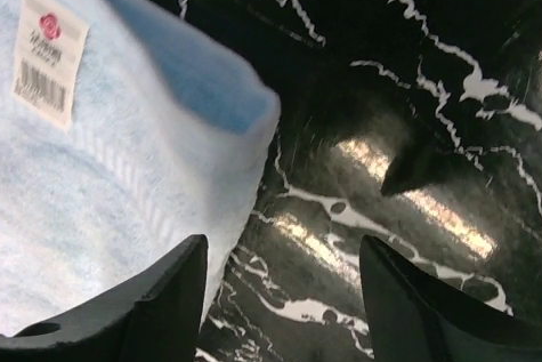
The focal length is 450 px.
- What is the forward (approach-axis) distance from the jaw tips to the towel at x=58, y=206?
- around 57 millimetres
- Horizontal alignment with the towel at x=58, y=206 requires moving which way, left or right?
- left
